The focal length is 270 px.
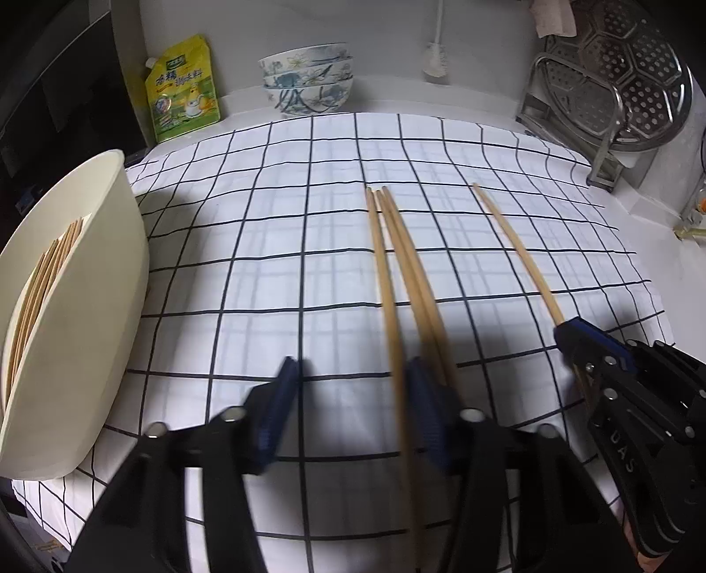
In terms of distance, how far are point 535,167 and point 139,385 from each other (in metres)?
0.421

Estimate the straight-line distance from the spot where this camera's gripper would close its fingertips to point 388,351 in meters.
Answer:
0.019

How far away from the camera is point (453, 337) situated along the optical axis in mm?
135

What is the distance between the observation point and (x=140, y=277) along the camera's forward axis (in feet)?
0.434

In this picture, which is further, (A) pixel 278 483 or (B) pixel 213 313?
(B) pixel 213 313

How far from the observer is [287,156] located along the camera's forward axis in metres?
0.232

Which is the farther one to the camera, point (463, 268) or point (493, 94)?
point (493, 94)

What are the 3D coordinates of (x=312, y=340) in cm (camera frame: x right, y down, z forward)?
(-2.0, 2.3, 13.5)

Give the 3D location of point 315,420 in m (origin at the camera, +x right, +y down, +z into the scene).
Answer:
(-0.017, 0.056, 0.112)

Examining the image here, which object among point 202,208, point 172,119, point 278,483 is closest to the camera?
point 278,483

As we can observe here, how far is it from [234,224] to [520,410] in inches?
8.67

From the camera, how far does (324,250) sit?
16.7 cm

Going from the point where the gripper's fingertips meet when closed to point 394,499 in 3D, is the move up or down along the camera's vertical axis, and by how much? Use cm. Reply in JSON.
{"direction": "down", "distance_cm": 5.4}

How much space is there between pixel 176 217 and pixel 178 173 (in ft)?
0.284

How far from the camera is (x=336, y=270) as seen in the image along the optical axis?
0.159 m

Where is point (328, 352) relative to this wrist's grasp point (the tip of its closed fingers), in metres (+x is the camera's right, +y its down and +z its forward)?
(-0.012, -0.007, 0.001)

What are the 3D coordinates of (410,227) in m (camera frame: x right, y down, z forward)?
(0.040, -0.047, 0.180)

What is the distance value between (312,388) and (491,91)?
21.26 inches

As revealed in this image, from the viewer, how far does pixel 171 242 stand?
0.576 feet

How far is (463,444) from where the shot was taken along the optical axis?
6.8 centimetres

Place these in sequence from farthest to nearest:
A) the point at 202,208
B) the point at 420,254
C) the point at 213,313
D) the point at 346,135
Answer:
the point at 346,135 → the point at 202,208 → the point at 420,254 → the point at 213,313

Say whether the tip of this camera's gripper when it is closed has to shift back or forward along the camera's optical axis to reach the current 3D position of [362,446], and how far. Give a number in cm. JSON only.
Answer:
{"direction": "back", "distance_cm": 2.4}

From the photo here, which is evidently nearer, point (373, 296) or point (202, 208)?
point (373, 296)

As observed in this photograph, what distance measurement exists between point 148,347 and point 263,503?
111mm

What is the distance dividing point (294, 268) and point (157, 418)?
121 millimetres

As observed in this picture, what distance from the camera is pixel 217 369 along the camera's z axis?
0.406 feet

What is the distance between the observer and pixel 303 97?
0.246 meters
